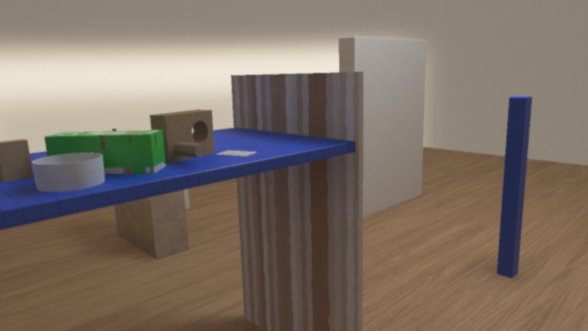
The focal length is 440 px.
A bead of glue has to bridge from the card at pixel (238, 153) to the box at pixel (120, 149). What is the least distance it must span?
155 mm

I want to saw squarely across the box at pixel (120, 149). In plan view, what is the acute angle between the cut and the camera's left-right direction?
86°

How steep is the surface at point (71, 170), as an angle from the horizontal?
89°

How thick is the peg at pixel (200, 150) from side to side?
30 mm

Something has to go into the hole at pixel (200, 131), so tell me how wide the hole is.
52 mm

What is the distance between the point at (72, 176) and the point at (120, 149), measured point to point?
129 mm

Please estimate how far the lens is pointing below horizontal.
12°

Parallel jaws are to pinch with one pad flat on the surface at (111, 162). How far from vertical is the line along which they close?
90°

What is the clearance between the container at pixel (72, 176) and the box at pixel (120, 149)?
18 mm

